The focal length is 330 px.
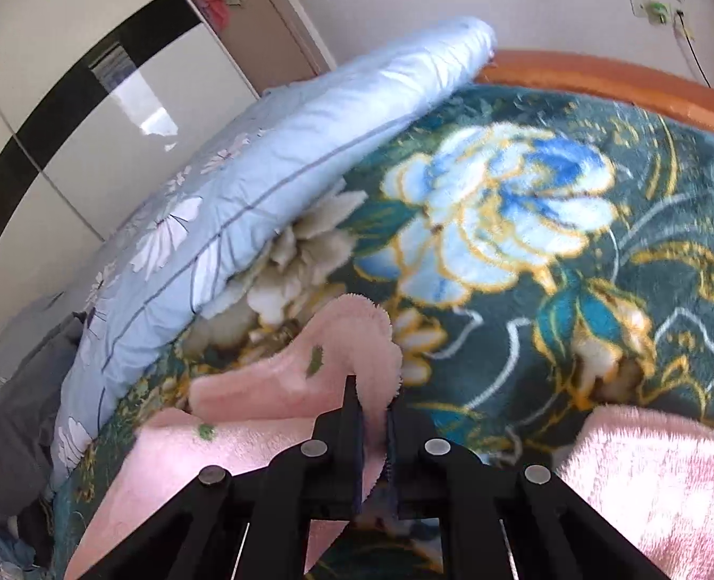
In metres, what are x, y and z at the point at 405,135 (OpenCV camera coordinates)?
(0.051, -0.169, 0.327)

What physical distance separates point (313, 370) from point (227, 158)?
582mm

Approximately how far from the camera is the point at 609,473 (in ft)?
0.255

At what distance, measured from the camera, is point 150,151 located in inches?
47.86

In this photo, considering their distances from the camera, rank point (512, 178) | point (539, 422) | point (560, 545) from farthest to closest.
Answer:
point (512, 178) → point (539, 422) → point (560, 545)

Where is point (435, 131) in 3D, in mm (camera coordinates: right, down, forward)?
(80, -166, 306)

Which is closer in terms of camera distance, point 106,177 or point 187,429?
point 187,429

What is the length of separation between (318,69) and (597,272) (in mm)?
3335

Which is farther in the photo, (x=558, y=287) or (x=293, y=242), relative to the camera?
(x=293, y=242)

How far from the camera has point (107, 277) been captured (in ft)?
2.072

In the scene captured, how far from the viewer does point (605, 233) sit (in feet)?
0.475

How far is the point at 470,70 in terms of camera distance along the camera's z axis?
321 mm

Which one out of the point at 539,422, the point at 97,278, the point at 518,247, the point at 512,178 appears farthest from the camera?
the point at 97,278

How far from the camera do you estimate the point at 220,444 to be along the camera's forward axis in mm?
144

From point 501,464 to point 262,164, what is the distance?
305 millimetres

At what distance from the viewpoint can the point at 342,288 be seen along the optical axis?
22.6 cm

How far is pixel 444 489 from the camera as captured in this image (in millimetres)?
65

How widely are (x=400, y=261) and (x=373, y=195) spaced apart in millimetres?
95

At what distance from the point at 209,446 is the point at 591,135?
0.347m

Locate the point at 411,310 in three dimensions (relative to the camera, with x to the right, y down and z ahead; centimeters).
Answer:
(3.1, 1.2, 18.6)

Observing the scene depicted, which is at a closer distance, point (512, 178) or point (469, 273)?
point (469, 273)

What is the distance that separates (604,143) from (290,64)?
3206 mm

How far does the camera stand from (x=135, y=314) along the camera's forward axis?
0.922 feet
